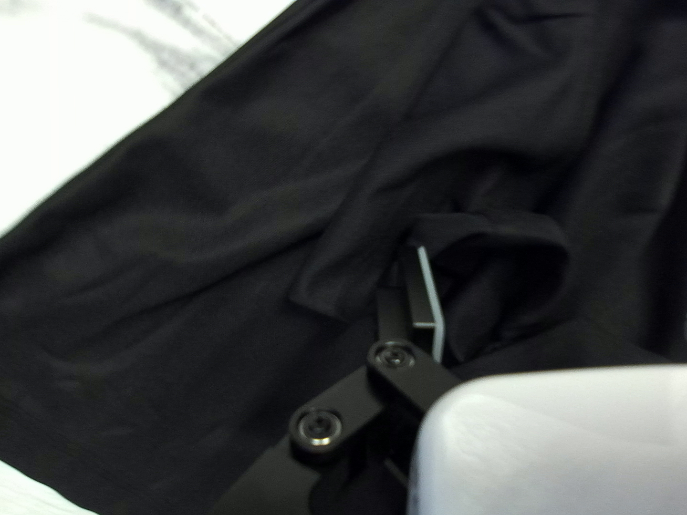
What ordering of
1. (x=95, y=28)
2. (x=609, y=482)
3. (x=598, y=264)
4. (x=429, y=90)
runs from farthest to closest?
1. (x=598, y=264)
2. (x=429, y=90)
3. (x=95, y=28)
4. (x=609, y=482)

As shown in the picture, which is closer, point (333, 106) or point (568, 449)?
point (568, 449)

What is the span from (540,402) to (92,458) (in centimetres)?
21.7

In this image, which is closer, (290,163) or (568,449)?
(568,449)

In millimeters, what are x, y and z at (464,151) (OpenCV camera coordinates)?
(47, -41, 193)

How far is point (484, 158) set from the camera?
201 millimetres

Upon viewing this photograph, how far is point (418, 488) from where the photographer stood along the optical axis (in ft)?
0.231

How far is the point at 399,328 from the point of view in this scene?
0.400 feet

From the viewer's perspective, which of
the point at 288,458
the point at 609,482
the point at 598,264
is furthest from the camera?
the point at 598,264

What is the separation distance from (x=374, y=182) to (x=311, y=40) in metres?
0.057

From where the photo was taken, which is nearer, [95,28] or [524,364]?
[95,28]

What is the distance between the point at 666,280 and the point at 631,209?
58mm

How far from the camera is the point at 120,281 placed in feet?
0.649

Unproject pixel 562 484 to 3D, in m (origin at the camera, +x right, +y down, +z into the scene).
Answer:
(0.028, 0.029, 0.064)

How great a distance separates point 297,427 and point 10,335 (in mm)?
156

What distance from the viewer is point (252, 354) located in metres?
0.227

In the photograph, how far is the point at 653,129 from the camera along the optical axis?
0.195 metres

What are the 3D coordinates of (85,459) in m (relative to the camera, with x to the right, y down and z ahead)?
(-0.114, 0.090, 0.224)

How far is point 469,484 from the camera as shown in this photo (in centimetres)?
6.6

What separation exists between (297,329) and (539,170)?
12.5 cm

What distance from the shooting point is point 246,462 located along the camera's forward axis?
24.6 centimetres

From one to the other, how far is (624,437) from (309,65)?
163 millimetres

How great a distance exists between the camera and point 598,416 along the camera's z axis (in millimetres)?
72
